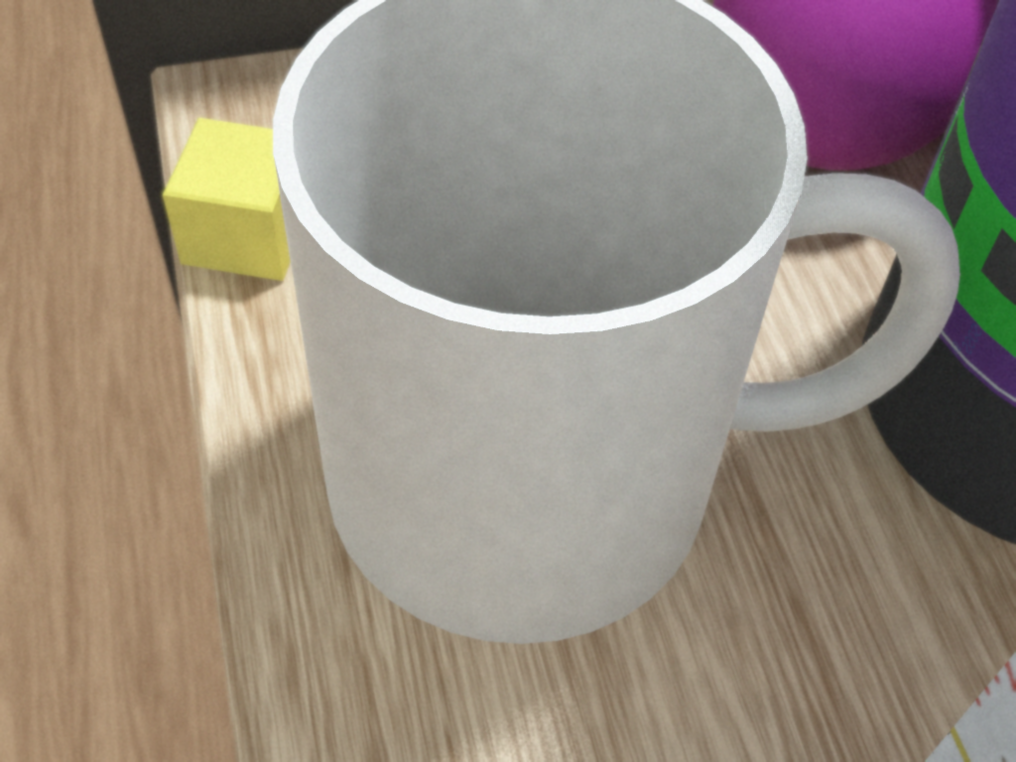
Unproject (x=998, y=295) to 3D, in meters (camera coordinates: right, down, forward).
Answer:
(0.089, -0.016, 0.240)

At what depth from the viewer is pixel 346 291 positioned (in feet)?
0.628

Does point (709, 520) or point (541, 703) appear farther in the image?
point (709, 520)

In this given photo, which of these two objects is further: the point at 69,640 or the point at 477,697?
the point at 69,640

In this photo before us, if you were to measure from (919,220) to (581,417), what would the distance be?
69mm

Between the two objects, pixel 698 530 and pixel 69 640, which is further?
pixel 69 640

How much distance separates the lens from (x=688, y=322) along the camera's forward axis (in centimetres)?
18.8

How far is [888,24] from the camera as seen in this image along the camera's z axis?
0.952 feet

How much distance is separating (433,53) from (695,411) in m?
0.081

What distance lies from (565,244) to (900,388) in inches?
3.06

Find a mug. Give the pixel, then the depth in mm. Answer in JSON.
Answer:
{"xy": [557, 216], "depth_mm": 277}

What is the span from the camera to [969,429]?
26.5 centimetres

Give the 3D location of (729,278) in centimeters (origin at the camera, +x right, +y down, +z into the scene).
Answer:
(3.2, -1.5, 18.8)

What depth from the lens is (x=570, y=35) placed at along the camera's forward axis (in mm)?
238

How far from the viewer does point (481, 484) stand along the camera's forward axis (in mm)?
215

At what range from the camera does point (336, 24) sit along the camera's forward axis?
0.217 metres

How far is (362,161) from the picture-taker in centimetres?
24.3

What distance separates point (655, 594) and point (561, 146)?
93mm
